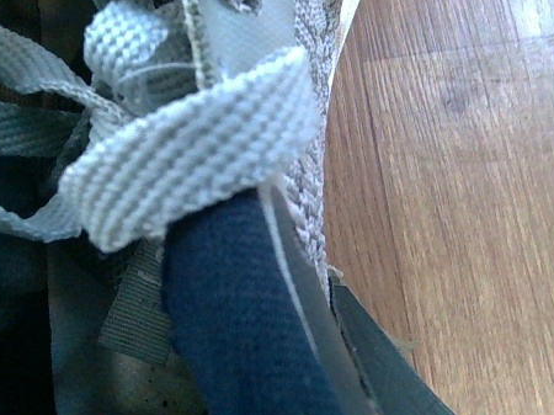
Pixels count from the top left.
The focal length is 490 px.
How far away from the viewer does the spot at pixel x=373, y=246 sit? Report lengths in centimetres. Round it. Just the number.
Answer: 18
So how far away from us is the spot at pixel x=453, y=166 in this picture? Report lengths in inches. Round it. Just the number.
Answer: 7
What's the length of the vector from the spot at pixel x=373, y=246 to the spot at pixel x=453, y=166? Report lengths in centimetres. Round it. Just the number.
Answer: 4
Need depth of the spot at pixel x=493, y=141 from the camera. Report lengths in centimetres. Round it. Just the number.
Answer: 19
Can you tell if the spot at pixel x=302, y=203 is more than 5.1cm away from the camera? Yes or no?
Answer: yes
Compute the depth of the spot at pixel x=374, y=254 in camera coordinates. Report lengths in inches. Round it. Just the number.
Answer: 7
